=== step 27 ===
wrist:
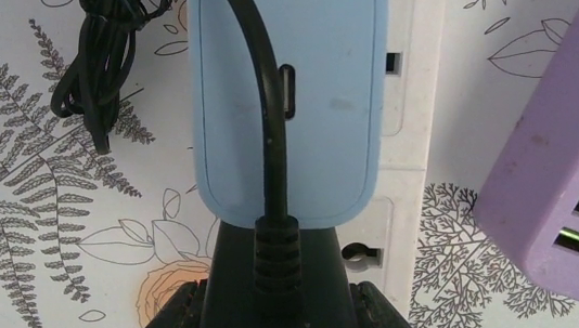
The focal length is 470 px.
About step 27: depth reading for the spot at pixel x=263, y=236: 7.0cm.
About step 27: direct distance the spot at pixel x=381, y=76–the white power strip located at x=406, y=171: 5.4cm.
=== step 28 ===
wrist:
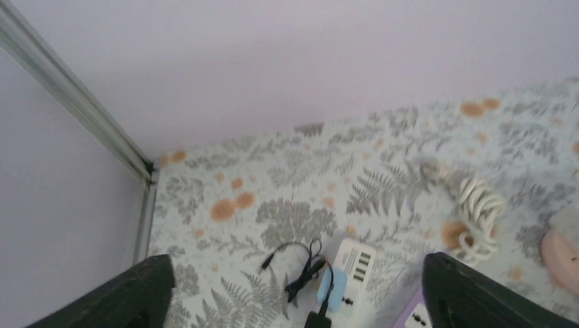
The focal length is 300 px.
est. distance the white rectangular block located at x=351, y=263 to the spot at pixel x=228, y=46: 34.7cm.
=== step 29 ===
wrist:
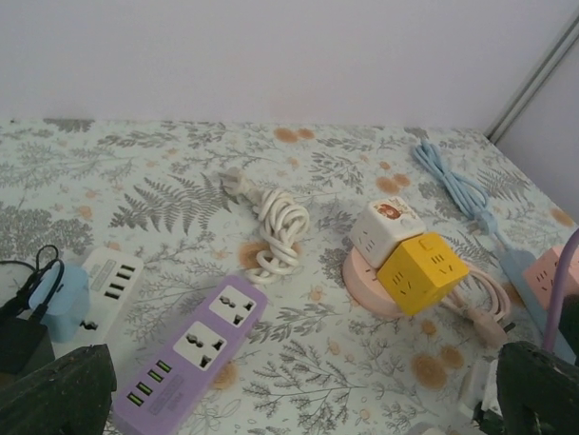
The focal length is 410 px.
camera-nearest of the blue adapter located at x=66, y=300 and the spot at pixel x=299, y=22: The blue adapter located at x=66, y=300.
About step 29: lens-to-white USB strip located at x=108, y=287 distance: 35.9cm.
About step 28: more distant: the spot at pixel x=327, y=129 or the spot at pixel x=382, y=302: The spot at pixel x=327, y=129.
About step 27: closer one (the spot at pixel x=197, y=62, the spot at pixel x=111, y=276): The spot at pixel x=197, y=62.
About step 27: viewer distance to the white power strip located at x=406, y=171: 11.5cm.
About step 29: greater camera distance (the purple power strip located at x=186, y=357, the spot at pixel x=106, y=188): The spot at pixel x=106, y=188.
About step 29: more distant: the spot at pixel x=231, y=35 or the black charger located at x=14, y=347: The spot at pixel x=231, y=35.
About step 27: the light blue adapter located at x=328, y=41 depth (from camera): 6.4cm.
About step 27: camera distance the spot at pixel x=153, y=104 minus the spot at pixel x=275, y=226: 7.0cm.
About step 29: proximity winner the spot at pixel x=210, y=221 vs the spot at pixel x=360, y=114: The spot at pixel x=210, y=221.
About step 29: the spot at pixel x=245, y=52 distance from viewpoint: 56.5cm.
